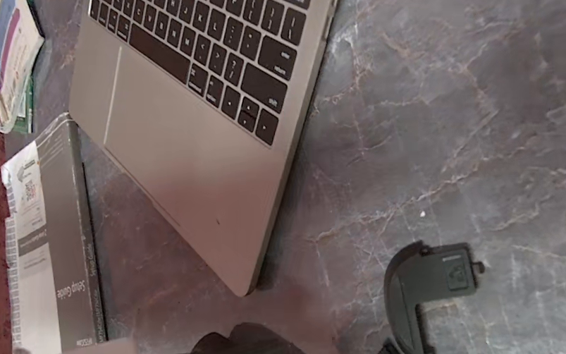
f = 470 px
In this image, the depth of the surface at (165,321) is roughly 40.2 centimeters.
Depth comparison of the surface at (56,179) and the surface at (243,289): the farther is the surface at (56,179).
Of the surface at (402,269) and the surface at (335,336), the one with the larger depth is the surface at (335,336).
